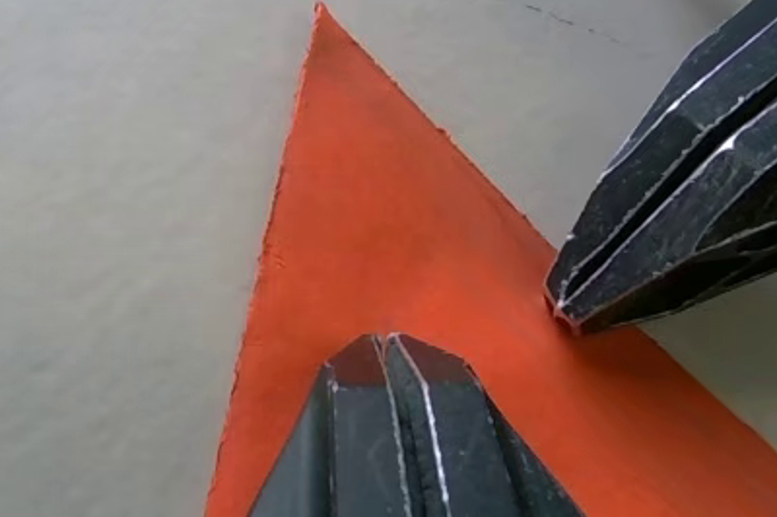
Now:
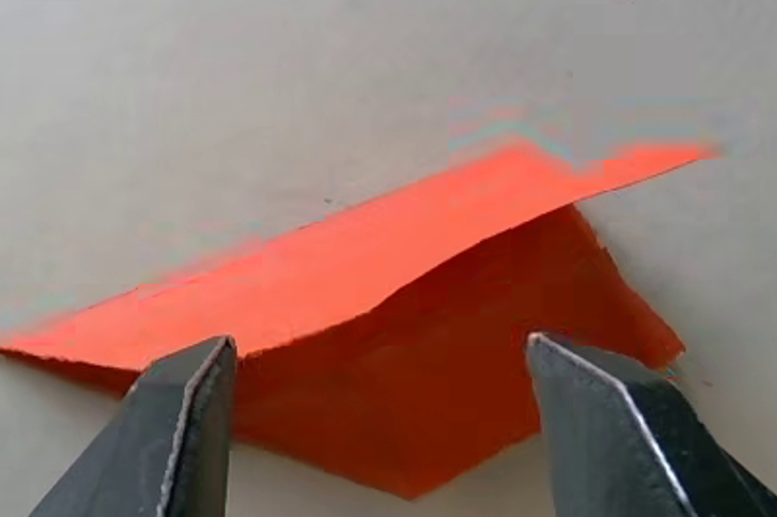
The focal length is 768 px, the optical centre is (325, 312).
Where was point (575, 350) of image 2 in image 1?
on the gripper
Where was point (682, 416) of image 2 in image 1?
on the gripper
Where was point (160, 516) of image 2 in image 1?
on the gripper
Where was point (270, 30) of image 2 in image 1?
out of view
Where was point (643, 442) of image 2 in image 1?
on the gripper
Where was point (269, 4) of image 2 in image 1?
out of view
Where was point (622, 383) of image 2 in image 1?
on the gripper
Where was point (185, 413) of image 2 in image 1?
on the gripper
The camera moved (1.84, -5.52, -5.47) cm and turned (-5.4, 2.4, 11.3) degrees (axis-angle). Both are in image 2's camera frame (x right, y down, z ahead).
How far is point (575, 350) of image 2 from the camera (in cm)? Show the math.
Same point in image 1: it moves with the camera, so can't triangulate
Depth: about 9.2 cm
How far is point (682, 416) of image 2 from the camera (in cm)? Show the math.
Same point in image 1: it moves with the camera, so can't triangulate
Depth: about 7.1 cm
